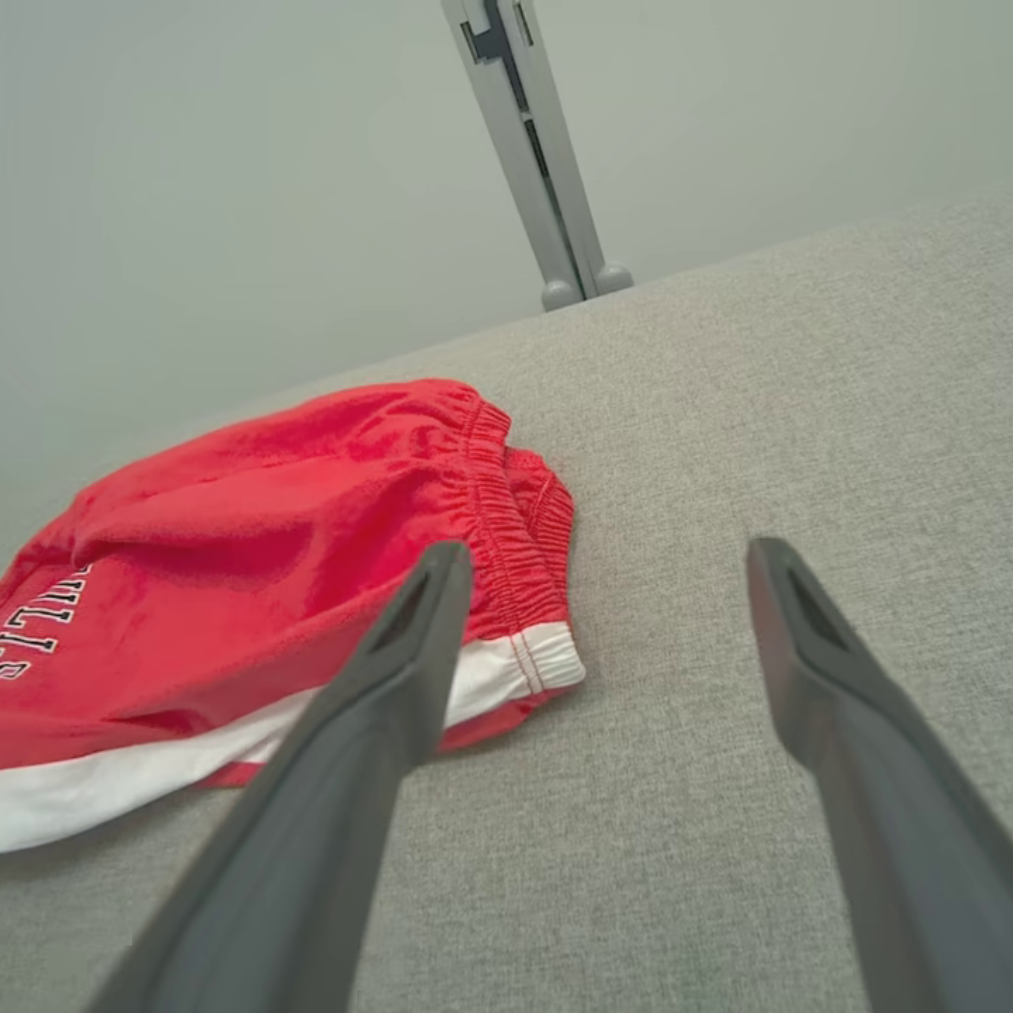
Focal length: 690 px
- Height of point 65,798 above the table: 25 millimetres
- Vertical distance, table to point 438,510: 54 millimetres
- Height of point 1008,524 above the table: 0 millimetres
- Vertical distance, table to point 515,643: 36 millimetres
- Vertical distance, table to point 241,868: 145 millimetres
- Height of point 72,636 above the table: 38 millimetres
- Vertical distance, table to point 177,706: 31 millimetres
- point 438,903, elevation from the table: 0 millimetres
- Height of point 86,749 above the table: 32 millimetres
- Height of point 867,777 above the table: 123 millimetres
